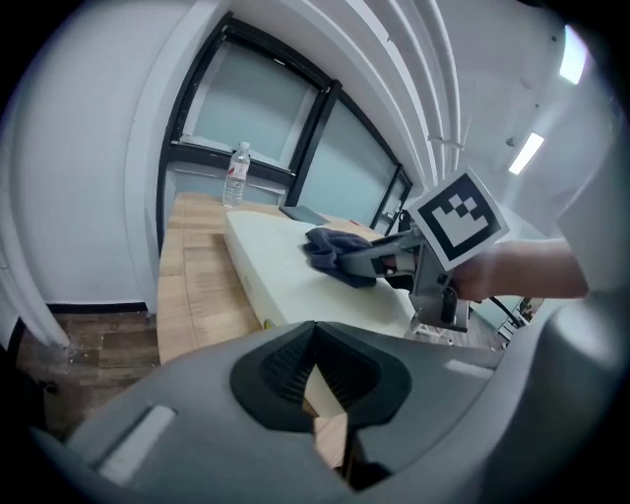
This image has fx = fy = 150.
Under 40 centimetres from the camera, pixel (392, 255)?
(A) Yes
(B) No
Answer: A
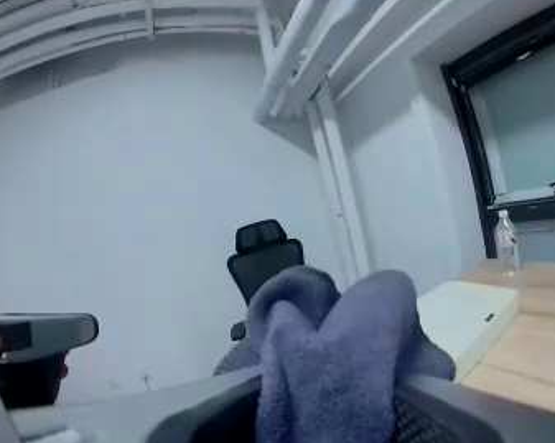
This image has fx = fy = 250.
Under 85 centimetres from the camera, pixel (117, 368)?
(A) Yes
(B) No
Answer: B
